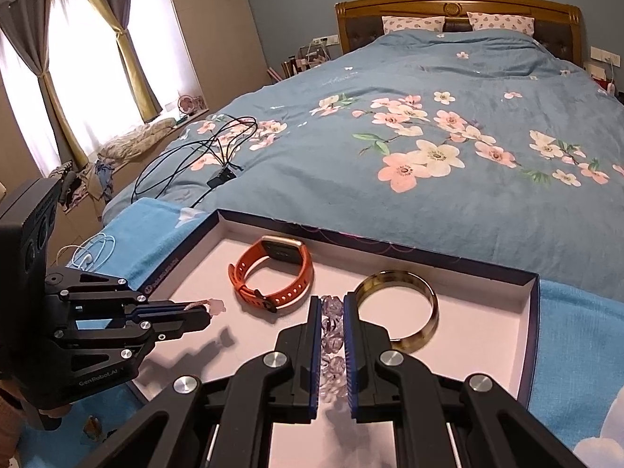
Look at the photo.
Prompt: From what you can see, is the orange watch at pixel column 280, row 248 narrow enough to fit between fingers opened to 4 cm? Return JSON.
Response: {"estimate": false}

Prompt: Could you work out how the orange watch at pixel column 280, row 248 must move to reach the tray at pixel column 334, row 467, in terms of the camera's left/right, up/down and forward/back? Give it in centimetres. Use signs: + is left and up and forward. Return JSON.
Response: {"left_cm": -4.4, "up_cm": -11.9, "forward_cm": -11.7}

